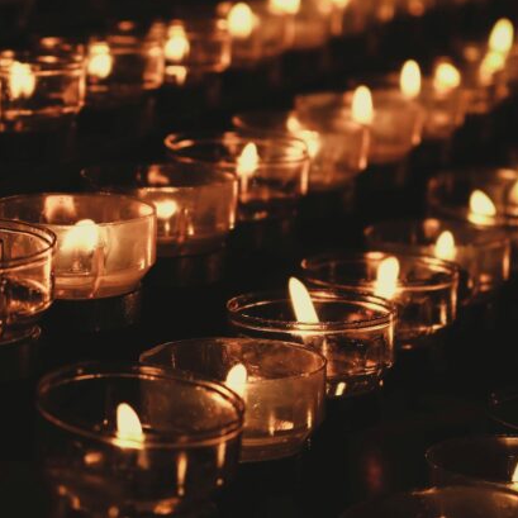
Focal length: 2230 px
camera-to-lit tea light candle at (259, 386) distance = 63.9 cm
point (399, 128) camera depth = 93.1 cm
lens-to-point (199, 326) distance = 75.5 cm
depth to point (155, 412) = 61.5 cm
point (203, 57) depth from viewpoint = 89.1 cm
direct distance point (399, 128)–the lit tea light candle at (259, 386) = 31.3 cm
